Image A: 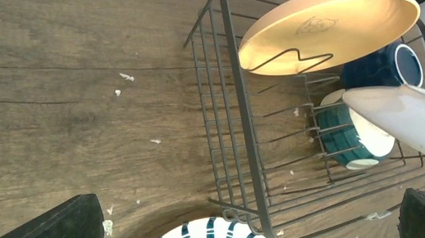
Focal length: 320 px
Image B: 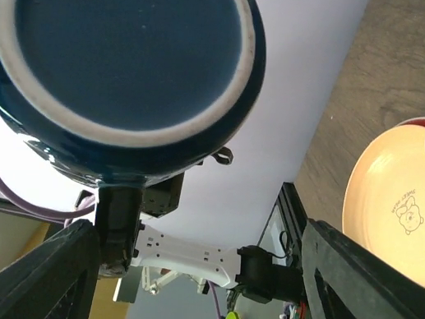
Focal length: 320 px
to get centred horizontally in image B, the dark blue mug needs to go right.
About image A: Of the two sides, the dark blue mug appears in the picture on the right.
